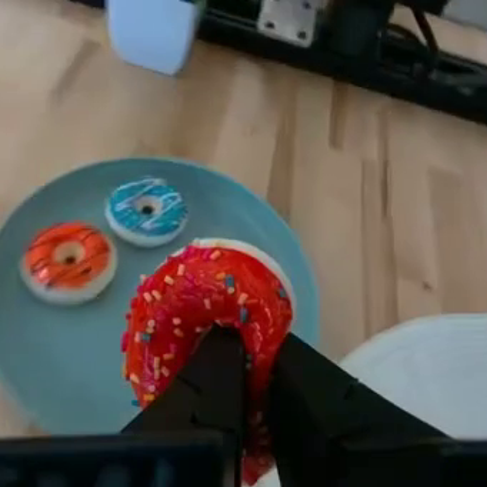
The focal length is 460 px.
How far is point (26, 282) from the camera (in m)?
0.26
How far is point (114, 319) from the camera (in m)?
0.27
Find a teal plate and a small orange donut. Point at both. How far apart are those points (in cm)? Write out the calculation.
Teal plate: at (50, 343), depth ≈ 24.8 cm
Small orange donut: at (70, 256), depth ≈ 26.6 cm
Offset across the image ≈ 4.7 cm
Depth offset = 26.6 - 24.8 = 1.8 cm
Distance = √(offset across the image² + depth offset²) = √(4.7² + 1.8²) = 5.0 cm
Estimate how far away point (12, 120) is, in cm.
33.8
